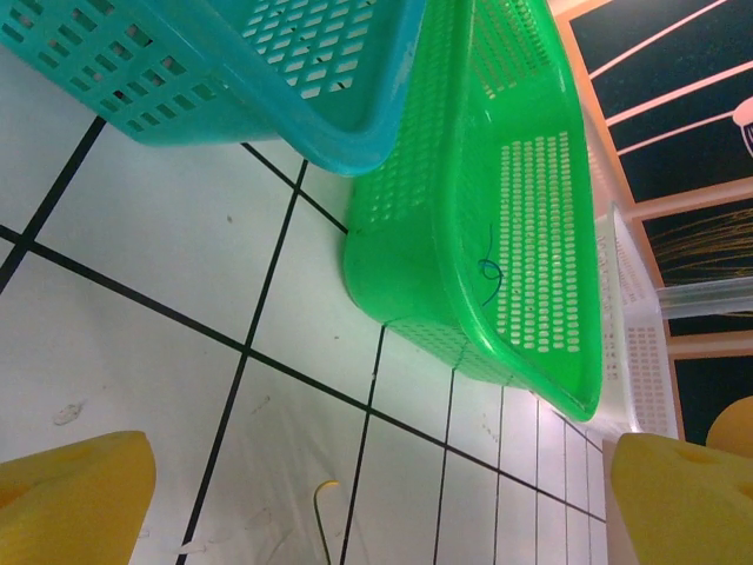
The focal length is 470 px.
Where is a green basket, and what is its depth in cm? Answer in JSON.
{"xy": [472, 241], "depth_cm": 44.0}
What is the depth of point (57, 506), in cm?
6.7
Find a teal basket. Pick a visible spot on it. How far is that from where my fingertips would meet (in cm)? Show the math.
Where the fingertips would meet: at (381, 454), depth ≈ 9.4 cm
Teal basket: at (312, 73), depth ≈ 18.3 cm
Ahead = object depth − fingertip depth = 18.3 − 9.4 = 8.9 cm
Right of the fingertips ≈ -2.6 cm
Down from the fingertips ≈ -11.8 cm
Total distance = √(ahead² + right² + down²) = √(8.9² + (-2.6)² + (-11.8)²) = 15.0 cm
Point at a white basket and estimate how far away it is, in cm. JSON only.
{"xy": [650, 400], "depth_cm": 70.2}
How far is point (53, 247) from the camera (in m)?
0.165
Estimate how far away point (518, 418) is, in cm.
47.8
